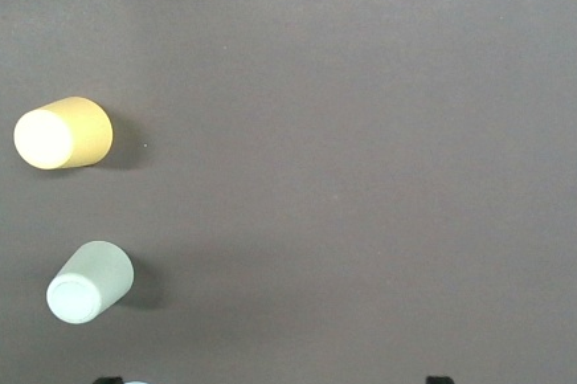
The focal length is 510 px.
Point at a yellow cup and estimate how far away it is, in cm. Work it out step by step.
Position in the image: (66, 134)
Edges: (13, 139), (112, 127)
Size in pixels = √((112 − 13)² + (139 − 127)²) = 100 px
Real size ≈ 10.2 cm
Distance from the camera = focal length × real size ÷ size in pixels = 510 × 10.2 ÷ 100 = 52.0 cm
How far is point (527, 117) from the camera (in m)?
0.57
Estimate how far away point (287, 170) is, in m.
0.58
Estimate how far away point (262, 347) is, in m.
0.64
